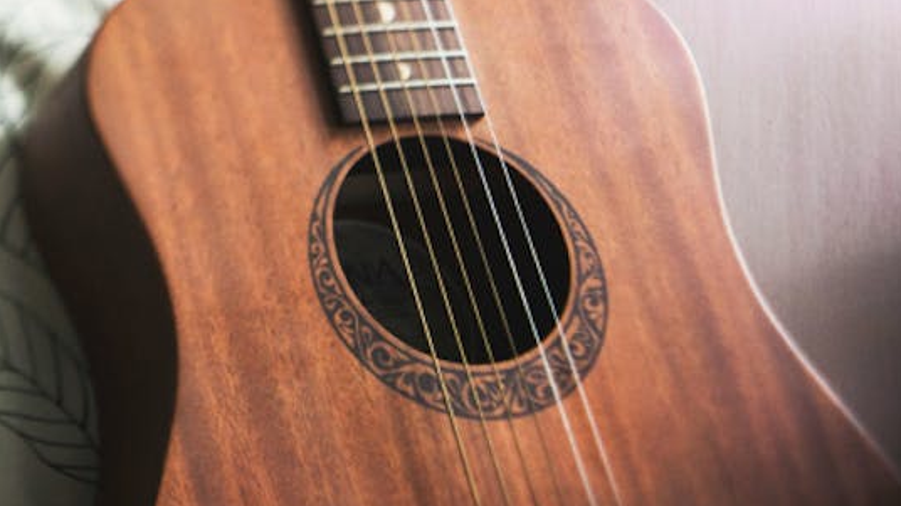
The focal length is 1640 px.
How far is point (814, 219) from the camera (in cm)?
87.8
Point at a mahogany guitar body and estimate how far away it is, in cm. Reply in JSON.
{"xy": [382, 474], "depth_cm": 57.3}
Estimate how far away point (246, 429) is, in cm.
56.7
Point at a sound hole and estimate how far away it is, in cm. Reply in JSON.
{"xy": [451, 249], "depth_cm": 72.1}
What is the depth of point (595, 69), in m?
0.690
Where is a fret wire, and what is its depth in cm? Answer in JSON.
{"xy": [397, 57], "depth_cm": 65.7}
